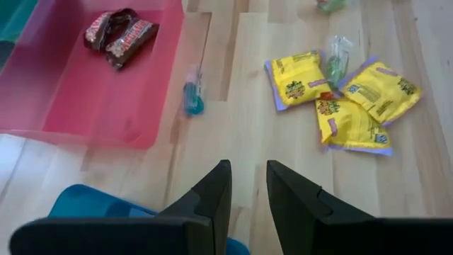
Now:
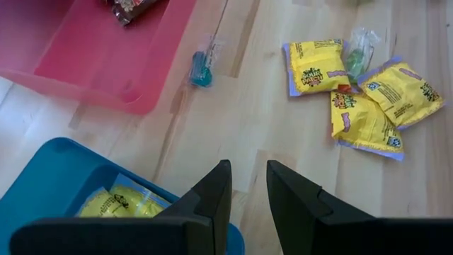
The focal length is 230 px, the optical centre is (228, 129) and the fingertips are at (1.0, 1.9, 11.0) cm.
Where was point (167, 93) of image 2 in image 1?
[165, 126]
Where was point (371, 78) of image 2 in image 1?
[350, 81]
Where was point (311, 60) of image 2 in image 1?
[292, 74]
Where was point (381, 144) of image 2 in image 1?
[369, 142]
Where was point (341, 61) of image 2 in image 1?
[320, 71]
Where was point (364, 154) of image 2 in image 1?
[355, 154]
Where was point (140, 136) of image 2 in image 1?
[145, 169]
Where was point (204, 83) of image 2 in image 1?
[197, 110]
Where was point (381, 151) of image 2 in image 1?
[371, 148]
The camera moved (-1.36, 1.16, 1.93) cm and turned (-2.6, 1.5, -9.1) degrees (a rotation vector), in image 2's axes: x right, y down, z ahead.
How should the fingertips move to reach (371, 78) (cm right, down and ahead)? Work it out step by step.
In image 1: (350, 81)
Lens distortion: small
Corrected for the turn = (350, 81) rotated by (2.6, -1.5, 9.1) degrees = (350, 90)
Disparity in x = 350 - 371 = -21 px
Pixels from centre = 350 - 228 = 122 px
Depth = (focal length * move right - pixels from centre * move ahead) / disparity = (230 * (-1.36) - 122 * 1.93) / (-21) = (-312.8 - 235.46) / (-21) = -548.26 / (-21) = 26.1 cm
Right of the camera ≈ 16.4 cm
Down from the camera ≈ -5.9 cm
From the fingertips = (right, down, depth) - fingertips = (16.4, -5.9, 26.1) - (1.0, 1.9, 11.0) = (15.4, -7.8, 15.1) cm
Between the fingers? no
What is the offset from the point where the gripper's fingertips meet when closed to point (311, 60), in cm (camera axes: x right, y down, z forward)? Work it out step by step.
In image 1: (292, 74)
Lens distortion: small
Corrected for the turn = (292, 74) rotated by (2.6, -1.5, 9.1) degrees = (295, 74)
Disparity in x = 295 - 311 = -16 px
Pixels from centre = 295 - 228 = 67 px
Depth = (focal length * move right - pixels from centre * move ahead) / disparity = (230 * (-1.36) - 67 * 1.93) / (-16) = (-312.8 - 129.31) / (-16) = -442.11 / (-16) = 27.6 cm
Right of the camera ≈ 10.1 cm
Down from the camera ≈ -8.4 cm
From the fingertips = (right, down, depth) - fingertips = (10.1, -8.4, 27.6) - (1.0, 1.9, 11.0) = (9.1, -10.3, 16.6) cm
Between the fingers? no
